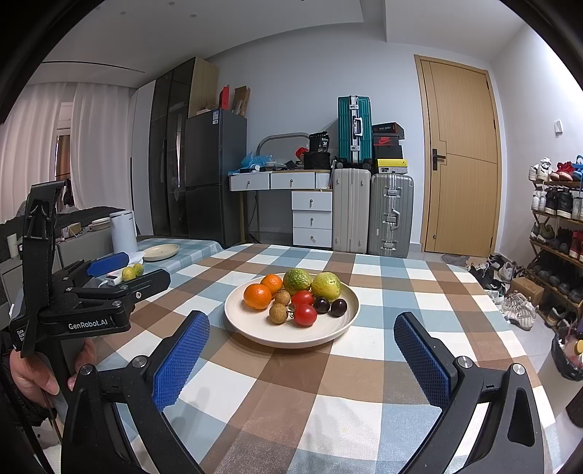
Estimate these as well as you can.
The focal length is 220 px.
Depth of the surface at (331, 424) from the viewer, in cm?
14.9 centimeters

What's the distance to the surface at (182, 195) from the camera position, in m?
2.182 meters

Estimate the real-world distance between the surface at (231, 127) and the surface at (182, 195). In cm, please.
92.4 centimeters

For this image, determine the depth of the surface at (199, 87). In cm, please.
187.6 centimeters

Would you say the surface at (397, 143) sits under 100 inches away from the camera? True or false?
true

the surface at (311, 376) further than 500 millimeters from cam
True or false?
false

